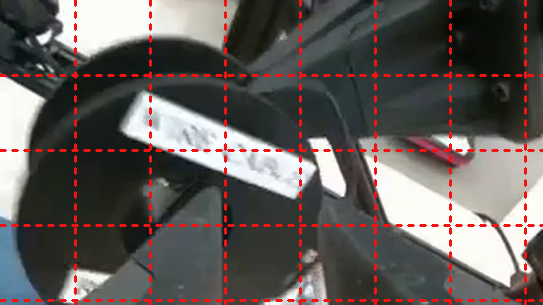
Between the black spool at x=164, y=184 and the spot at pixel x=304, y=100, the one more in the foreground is the black spool at x=164, y=184.
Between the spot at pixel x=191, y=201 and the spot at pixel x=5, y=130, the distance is one hundred forty-nine centimetres.
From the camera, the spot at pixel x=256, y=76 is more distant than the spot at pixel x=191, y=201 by three centimetres.
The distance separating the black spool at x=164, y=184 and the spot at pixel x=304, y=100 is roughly five centimetres.
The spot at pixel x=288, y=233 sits twelve centimetres from the camera.
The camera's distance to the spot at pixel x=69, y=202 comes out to ten centimetres.
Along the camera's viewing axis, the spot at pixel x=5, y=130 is one hundred forty-one centimetres out.
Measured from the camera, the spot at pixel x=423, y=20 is fourteen centimetres away.
